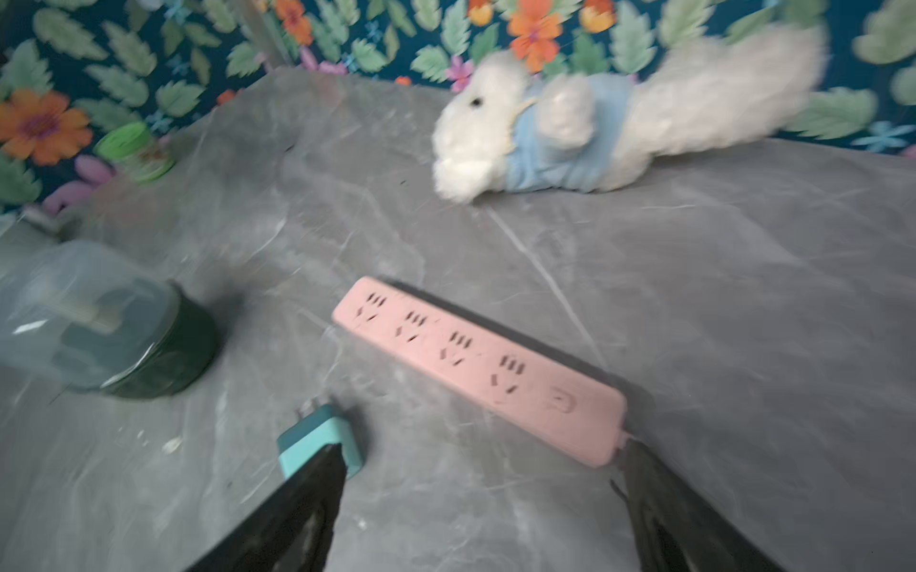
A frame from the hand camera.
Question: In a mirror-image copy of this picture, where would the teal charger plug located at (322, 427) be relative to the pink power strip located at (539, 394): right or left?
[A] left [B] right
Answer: [B] right

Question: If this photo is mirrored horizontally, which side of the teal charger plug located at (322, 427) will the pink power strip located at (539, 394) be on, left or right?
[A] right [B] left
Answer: [B] left

